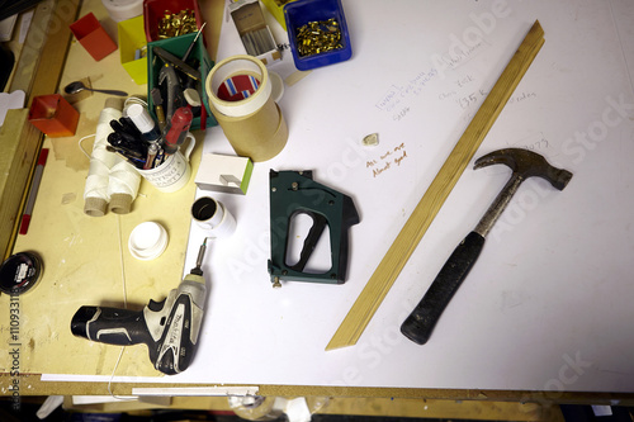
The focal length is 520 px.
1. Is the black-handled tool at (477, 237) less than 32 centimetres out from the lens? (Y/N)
N
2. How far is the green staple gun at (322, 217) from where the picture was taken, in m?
approx. 0.801 metres
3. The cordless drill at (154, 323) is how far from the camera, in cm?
approx. 76.0 centimetres
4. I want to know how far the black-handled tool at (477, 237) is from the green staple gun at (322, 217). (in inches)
approx. 9.0 inches
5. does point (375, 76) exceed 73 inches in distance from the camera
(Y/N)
N
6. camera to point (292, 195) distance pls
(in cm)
approx. 81.5 centimetres
